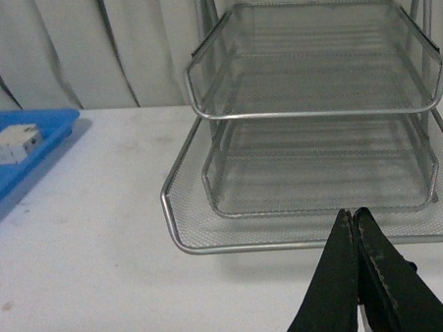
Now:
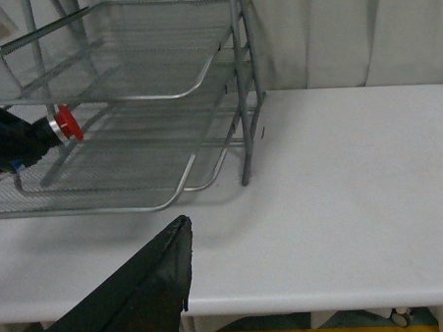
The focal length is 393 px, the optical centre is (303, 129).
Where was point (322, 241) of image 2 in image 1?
hidden
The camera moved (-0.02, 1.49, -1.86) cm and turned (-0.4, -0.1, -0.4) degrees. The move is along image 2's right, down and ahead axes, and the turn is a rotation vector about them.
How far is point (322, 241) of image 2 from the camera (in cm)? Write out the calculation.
In image 1: hidden, so can't triangulate
Estimated depth ≈ 44.3 cm
